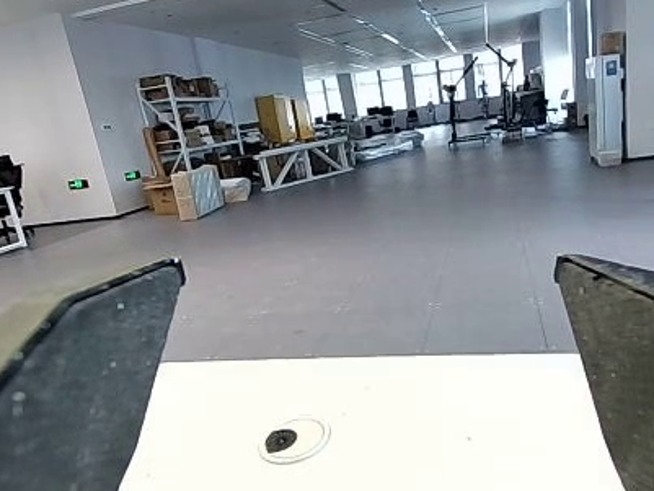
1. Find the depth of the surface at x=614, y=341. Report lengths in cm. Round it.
about 7 cm
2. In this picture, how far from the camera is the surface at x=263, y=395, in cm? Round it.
about 48 cm
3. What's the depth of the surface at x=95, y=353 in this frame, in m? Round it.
about 0.07 m
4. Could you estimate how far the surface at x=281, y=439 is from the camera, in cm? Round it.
about 42 cm
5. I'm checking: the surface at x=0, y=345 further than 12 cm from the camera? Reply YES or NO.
NO
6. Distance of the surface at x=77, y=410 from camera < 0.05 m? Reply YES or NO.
NO
